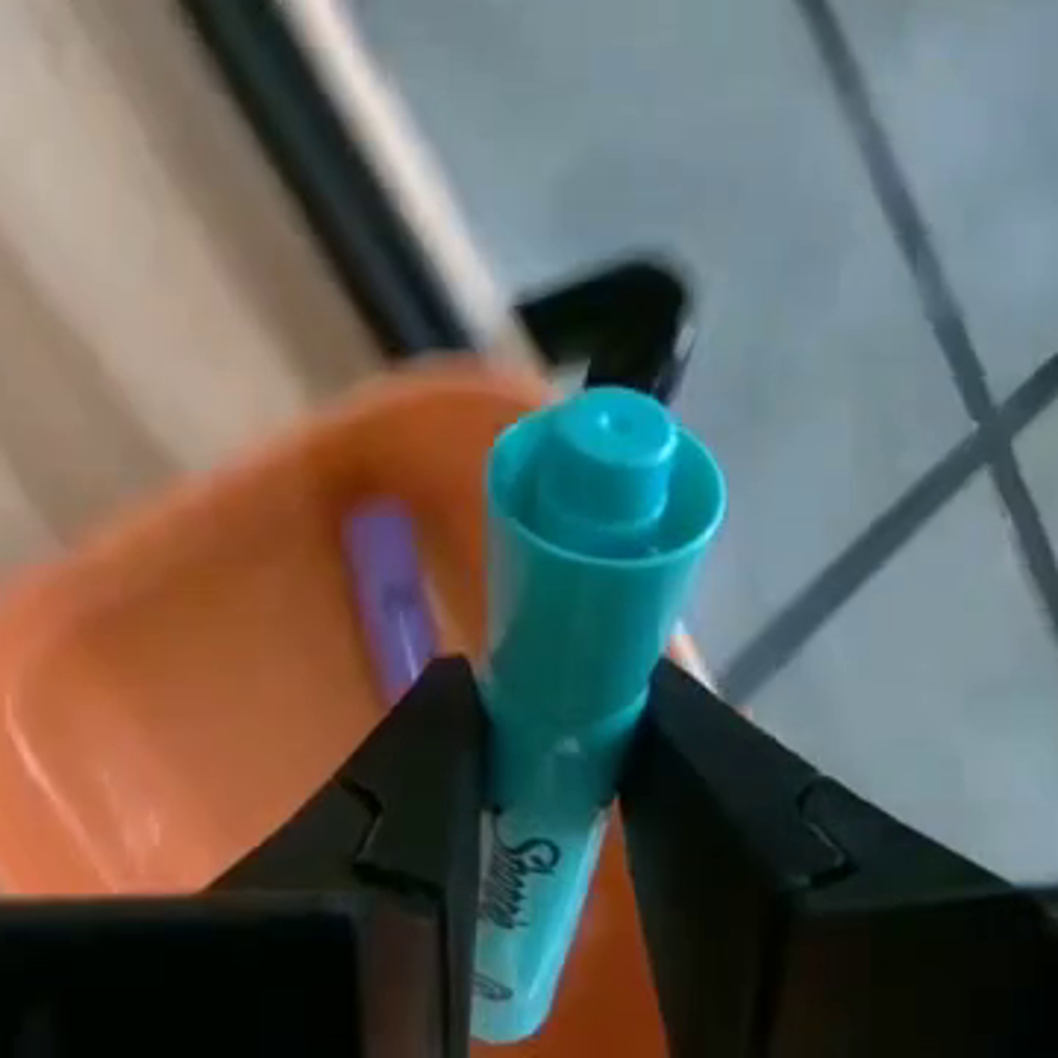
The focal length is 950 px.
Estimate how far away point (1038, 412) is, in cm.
185.9
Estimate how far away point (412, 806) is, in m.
0.070
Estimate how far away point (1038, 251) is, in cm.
184.3
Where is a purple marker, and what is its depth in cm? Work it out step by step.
Pixel: (383, 583)
Endpoints: (358, 607), (427, 591)
Size in pixels = √((427 - 358)² + (607 - 591)²) = 71 px
Real size ≈ 1.8 cm
Depth = focal length · real size / size in pixels = 950 · 1.8 / 71 = 24.1 cm
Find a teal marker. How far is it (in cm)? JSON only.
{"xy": [571, 636], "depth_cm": 7.7}
